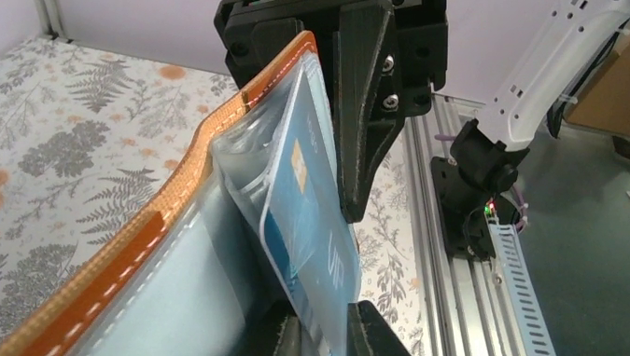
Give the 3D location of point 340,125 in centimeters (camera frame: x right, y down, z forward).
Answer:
(0.9, -1.8, 14.1)

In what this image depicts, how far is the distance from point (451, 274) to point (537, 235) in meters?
0.177

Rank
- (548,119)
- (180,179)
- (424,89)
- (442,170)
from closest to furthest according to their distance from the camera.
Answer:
(180,179)
(424,89)
(442,170)
(548,119)

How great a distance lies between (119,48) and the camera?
32.10 inches

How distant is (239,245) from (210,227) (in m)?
0.011

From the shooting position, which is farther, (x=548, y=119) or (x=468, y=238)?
(x=548, y=119)

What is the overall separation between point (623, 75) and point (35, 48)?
43.04 inches

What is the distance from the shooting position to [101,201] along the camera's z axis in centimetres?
51.6

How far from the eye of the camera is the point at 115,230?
49.1cm

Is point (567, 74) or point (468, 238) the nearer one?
point (567, 74)

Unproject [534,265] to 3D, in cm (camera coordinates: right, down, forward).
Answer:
(31.2, 12.4, 56.9)

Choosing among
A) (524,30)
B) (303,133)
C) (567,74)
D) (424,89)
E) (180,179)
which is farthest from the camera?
(524,30)

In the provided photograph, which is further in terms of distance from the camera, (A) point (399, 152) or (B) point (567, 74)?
(A) point (399, 152)

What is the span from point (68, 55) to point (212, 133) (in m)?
0.791

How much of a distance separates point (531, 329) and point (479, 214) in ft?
0.555

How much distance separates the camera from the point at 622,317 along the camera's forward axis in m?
0.532

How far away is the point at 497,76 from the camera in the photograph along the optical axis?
815mm

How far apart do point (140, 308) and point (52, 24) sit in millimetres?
919

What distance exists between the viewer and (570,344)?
1.610 ft

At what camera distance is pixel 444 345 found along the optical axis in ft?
1.528

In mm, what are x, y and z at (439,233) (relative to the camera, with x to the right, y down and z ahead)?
(180, 81, 585)

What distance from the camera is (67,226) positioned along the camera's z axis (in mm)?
482

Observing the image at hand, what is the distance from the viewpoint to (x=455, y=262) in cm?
55.1
